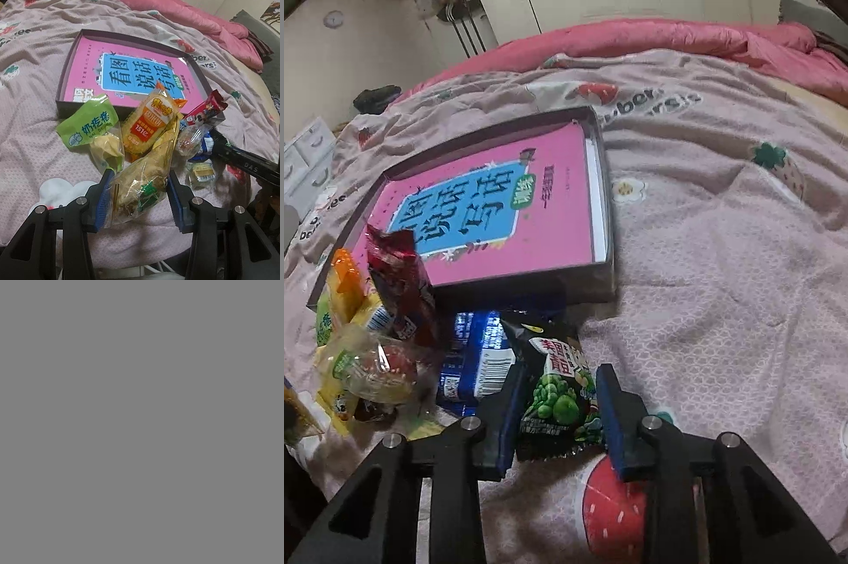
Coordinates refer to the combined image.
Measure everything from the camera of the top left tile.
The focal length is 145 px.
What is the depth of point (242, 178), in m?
0.220
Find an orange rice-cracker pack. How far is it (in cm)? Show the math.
Pixel: (150, 125)
Endpoints: (134, 110), (161, 133)
Size in pixels = √((161 − 134)² + (133 − 110)²) = 35 px
Physical size ≈ 4.3 cm
Depth = focal length × physical size ÷ size in pixels = 145 × 4.3 ÷ 35 = 17.8 cm
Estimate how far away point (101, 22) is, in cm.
32.1
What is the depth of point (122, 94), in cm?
22.9
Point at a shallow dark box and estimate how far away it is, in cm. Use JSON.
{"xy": [68, 68], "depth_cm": 20.3}
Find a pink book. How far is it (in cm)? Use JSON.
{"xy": [134, 73], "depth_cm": 26.4}
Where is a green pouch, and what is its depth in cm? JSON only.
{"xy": [90, 125], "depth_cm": 16.1}
